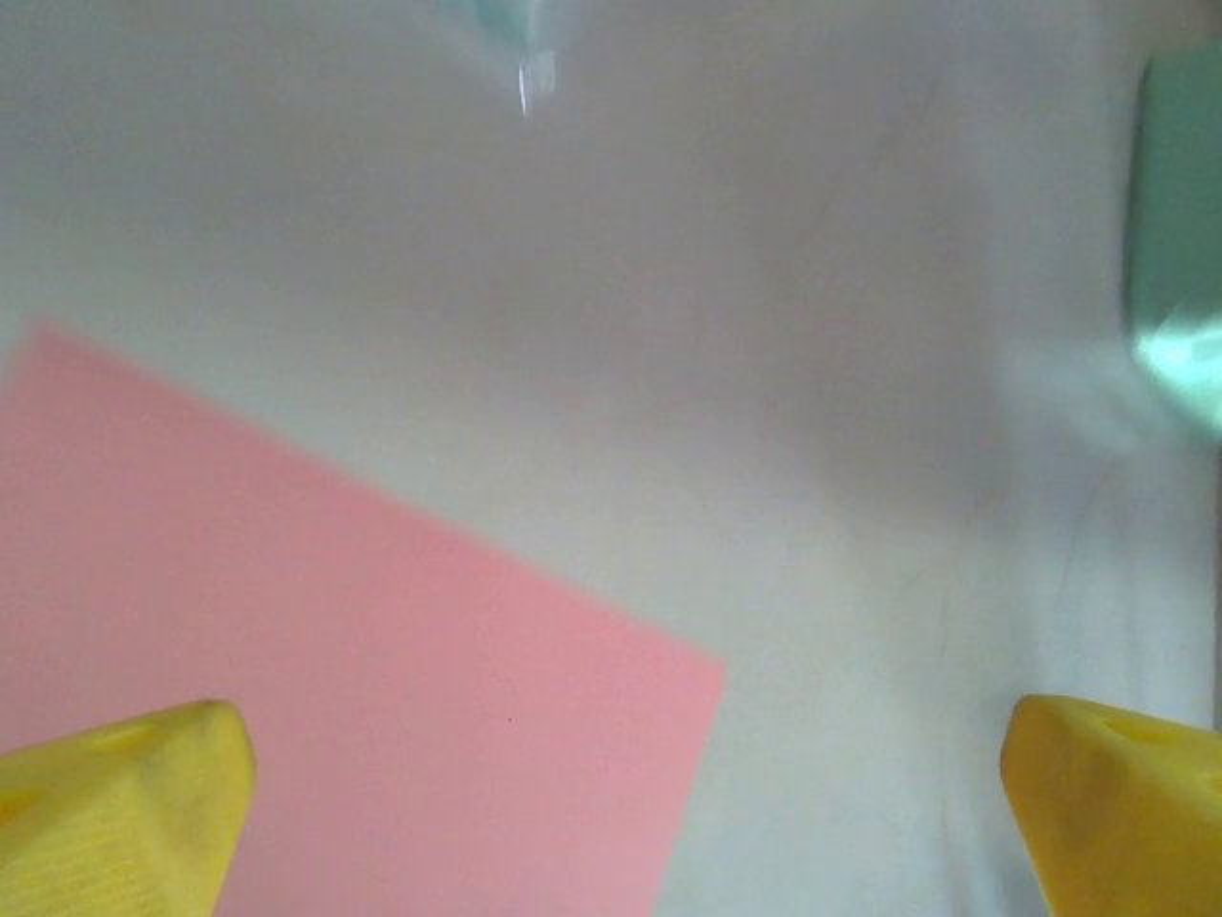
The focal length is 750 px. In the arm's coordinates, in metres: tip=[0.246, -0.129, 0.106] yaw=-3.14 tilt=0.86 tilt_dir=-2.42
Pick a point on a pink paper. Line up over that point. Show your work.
Pink paper: pixel (478, 740)
Going straight down, the gripper lands at: (346, 644)
Error right in the image ≈ 0.034 m
Error up in the image ≈ -0.027 m
Image right, in the arm's axes = (cos(yaw), sin(yaw)) = (cos(-3.14), sin(-3.14)) = (-1.000, -0.002)
Image up, in the arm's axes = (-sin(yaw), cos(yaw)) = (0.002, -1.000)
Move = error right × image right + error up × image up = 0.034 × (-1.000, -0.002) + (-0.027) × (0.002, -1.000) = (-0.034, 0.027) m
Target = tip + move = (0.246, -0.129) + (-0.034, 0.027) = (0.212, -0.102) m
Length of the move = √((-0.034)² + 0.027²) = 0.043 m
Already lined up (within 0.02 m)? 0.043 ≥ 0.02, so no
